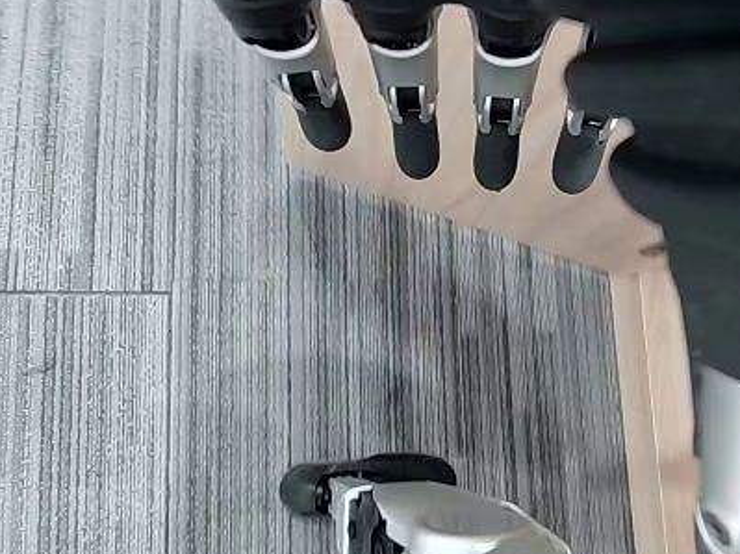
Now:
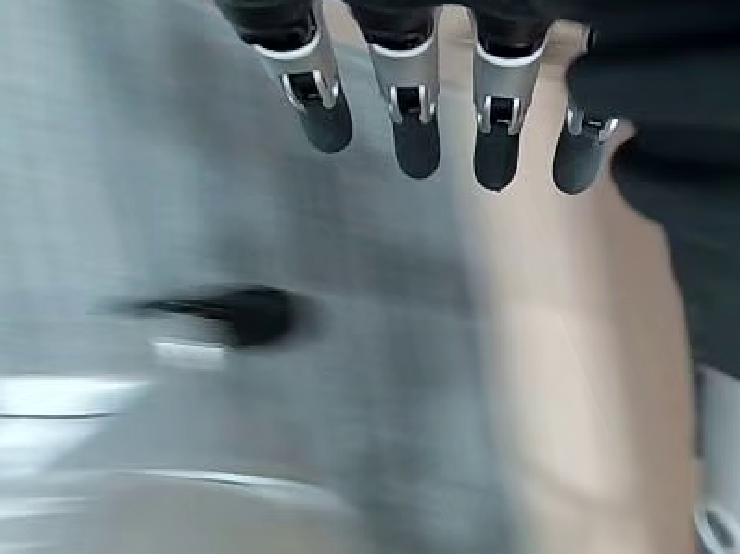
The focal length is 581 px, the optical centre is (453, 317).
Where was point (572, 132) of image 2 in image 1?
on the gripper
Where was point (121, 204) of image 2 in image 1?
[334, 378]
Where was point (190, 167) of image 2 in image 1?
[395, 347]
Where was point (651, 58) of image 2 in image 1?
on the gripper
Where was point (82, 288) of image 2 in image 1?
[291, 454]
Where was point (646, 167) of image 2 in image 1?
on the gripper
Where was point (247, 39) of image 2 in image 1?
on the gripper
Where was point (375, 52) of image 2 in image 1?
on the gripper
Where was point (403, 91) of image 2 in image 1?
on the gripper
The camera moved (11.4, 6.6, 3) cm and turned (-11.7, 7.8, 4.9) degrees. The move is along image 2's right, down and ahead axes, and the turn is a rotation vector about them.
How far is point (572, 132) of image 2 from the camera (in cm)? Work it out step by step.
Same point in image 1: it moves with the camera, so can't triangulate
Depth by eye: about 16.1 cm
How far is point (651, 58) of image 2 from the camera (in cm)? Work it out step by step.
Same point in image 1: it moves with the camera, so can't triangulate
Depth by eye: about 5.4 cm
